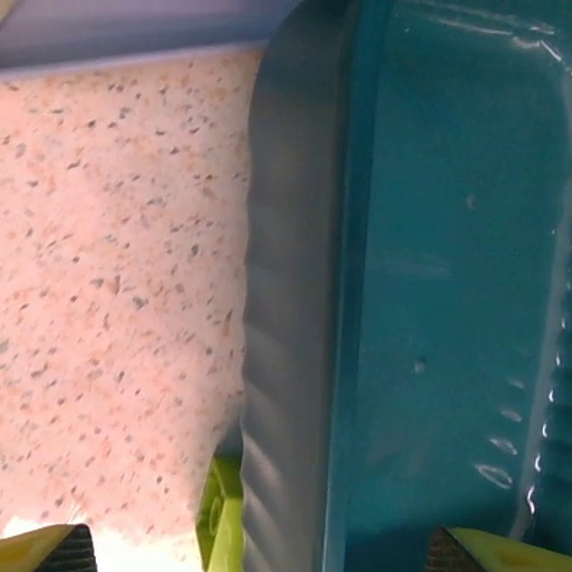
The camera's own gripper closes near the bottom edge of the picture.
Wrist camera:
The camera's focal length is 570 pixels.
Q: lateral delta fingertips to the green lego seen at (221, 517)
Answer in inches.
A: left by 0.5 in
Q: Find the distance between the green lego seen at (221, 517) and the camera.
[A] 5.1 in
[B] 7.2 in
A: B
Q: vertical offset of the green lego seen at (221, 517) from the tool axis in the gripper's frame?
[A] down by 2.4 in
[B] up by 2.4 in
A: A
